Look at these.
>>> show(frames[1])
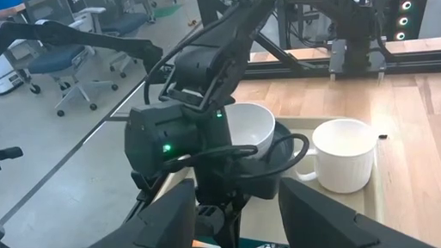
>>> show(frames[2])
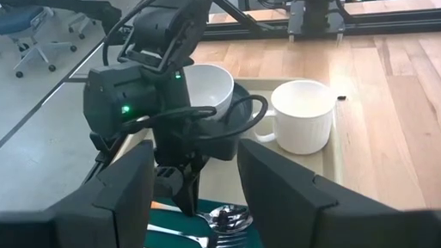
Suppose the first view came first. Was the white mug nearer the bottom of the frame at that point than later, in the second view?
yes

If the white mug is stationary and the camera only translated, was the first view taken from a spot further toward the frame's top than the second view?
yes

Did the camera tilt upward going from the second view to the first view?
yes

